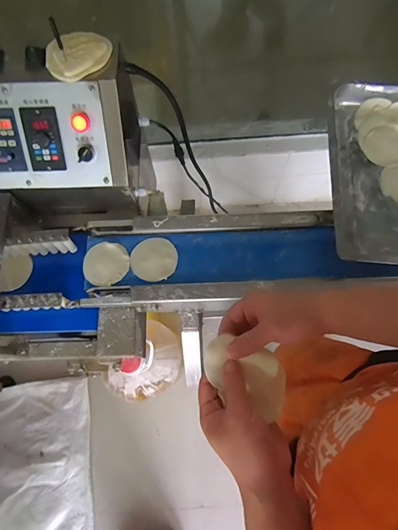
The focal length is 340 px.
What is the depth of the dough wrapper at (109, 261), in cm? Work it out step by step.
Endpoints: (82, 264), (129, 264)
Actual span ≈ 8.7 cm
Apparent span = 129 − 82 = 47 px
Depth = focal length × actual span / apparent span = 340 × 8.7 / 47 = 62.9 cm
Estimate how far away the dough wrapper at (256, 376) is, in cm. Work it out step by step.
Endpoints: (203, 356), (284, 395)
Actual span ≈ 10.4 cm
Apparent span = √((284 − 203)² + (395 − 356)²) = 90 px
Depth = focal length × actual span / apparent span = 340 × 10.4 / 90 = 39.3 cm
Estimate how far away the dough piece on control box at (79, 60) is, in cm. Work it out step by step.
Endpoints: (45, 54), (111, 54)
Actual span ≈ 10.2 cm
Apparent span = 111 − 45 = 66 px
Depth = focal length × actual span / apparent span = 340 × 10.2 / 66 = 52.5 cm
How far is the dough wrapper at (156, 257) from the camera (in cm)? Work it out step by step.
Endpoints: (129, 260), (178, 260)
Actual span ≈ 8.9 cm
Apparent span = 178 − 129 = 49 px
Depth = focal length × actual span / apparent span = 340 × 8.9 / 49 = 61.8 cm
